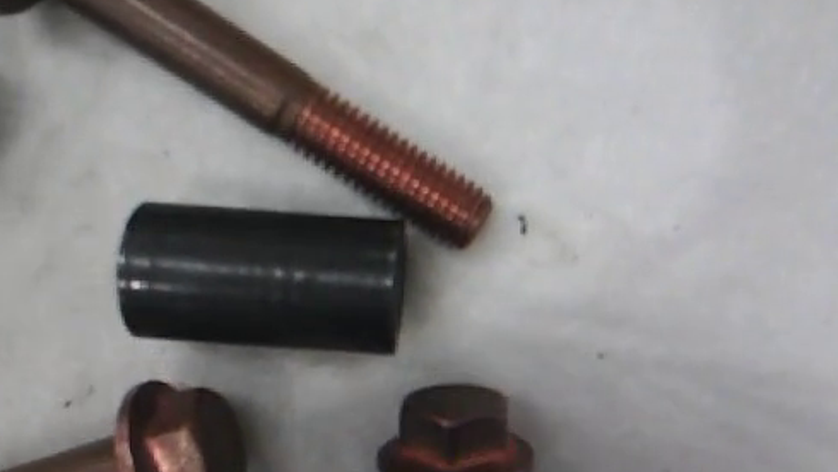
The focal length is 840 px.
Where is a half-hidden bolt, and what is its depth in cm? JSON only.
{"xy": [457, 435], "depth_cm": 10.1}
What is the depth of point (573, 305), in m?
0.112
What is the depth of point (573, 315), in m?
0.112
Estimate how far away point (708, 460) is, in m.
0.114
